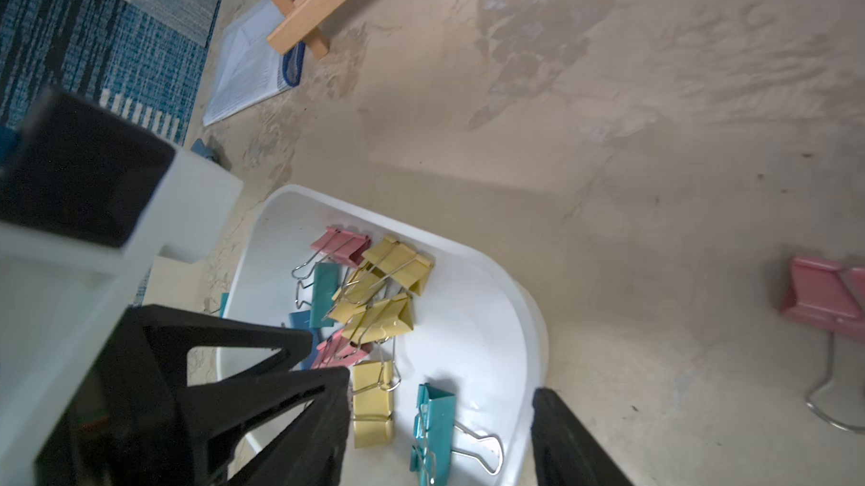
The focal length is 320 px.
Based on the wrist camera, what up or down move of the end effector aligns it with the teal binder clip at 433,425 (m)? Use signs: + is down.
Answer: +0.107
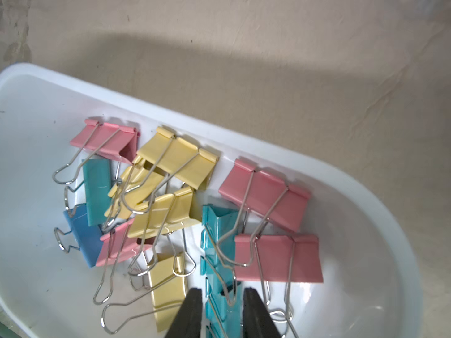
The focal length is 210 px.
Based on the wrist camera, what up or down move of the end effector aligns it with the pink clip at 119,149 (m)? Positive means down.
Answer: -0.038
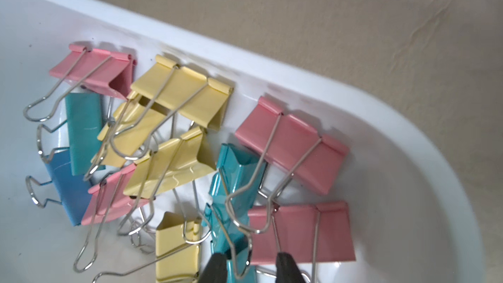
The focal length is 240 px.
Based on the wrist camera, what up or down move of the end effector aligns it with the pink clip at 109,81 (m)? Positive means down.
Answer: -0.049
